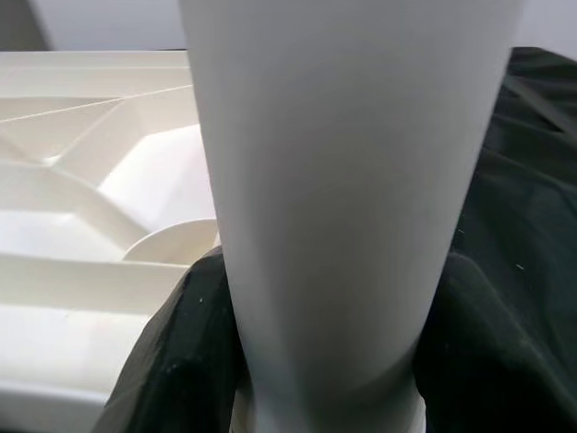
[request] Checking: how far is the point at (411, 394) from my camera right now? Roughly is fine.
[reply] 0.07 m
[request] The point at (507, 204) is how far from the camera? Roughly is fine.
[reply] 0.24 m
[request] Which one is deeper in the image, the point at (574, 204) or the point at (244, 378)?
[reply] the point at (574, 204)
